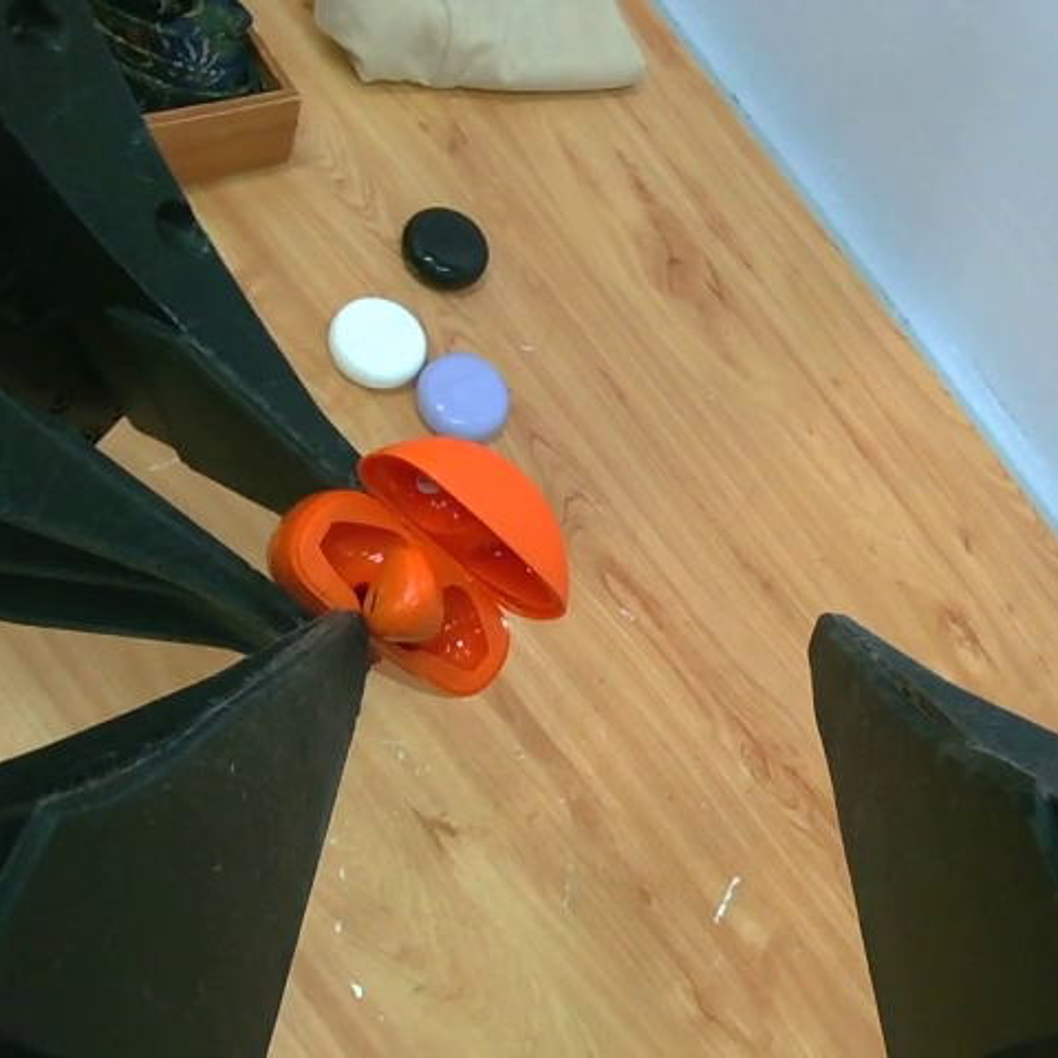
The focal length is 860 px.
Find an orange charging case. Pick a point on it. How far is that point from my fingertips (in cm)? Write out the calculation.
Where the fingertips would meet: at (586, 636), depth ≈ 14.9 cm
Orange charging case: at (450, 534), depth ≈ 15.7 cm
Ahead = object depth − fingertip depth = 15.7 − 14.9 = 0.8 cm
Right of the fingertips ≈ -2.5 cm
Down from the fingertips ≈ -1.8 cm
Straight-line distance = √(ahead² + right² + down²) = √(0.8² + (-2.5)² + (-1.8)²) = 3.2 cm
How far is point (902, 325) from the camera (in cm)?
68.6
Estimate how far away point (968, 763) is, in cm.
8.5
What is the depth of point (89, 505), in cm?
13.1
